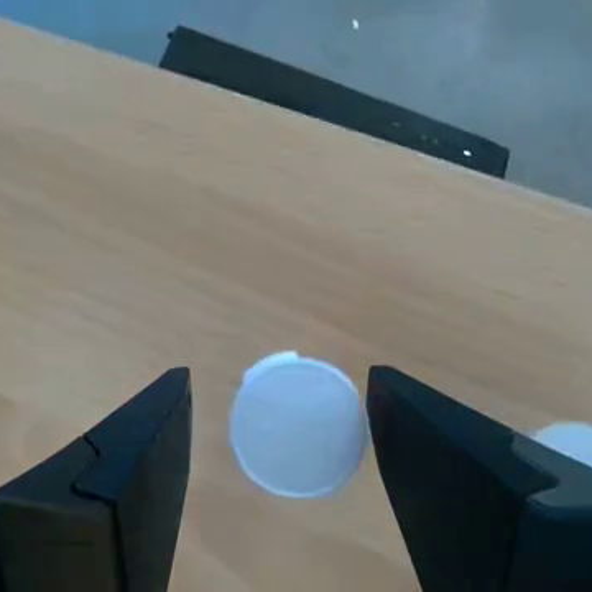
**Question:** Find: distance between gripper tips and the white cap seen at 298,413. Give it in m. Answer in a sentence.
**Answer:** Distance from the claw tips to the white cap seen at 298,413 is estimated at 0.012m.

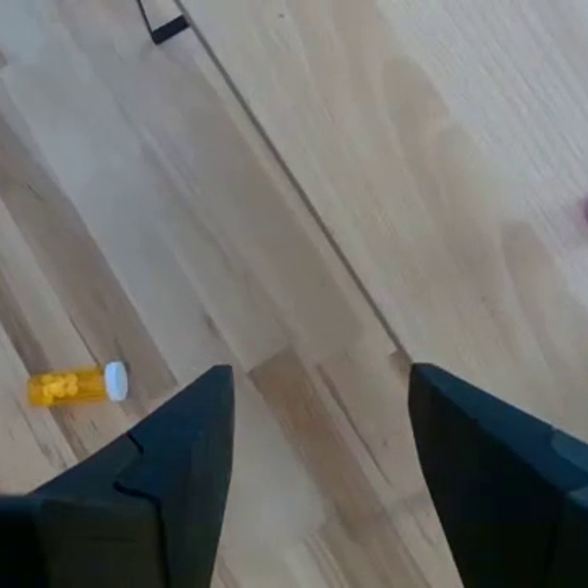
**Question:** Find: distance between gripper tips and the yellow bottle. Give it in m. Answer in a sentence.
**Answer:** Distance from the claw tips to the yellow bottle is estimated at 0.292m.

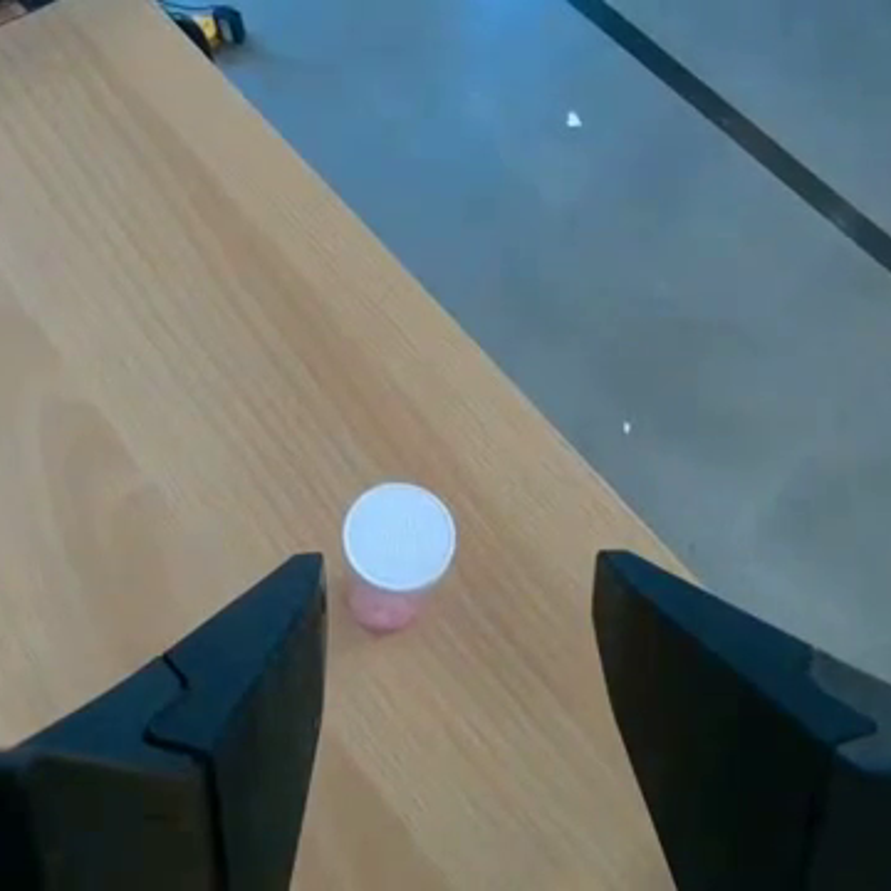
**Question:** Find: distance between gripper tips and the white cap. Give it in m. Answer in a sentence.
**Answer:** Distance from the claw tips to the white cap is estimated at 0.077m.

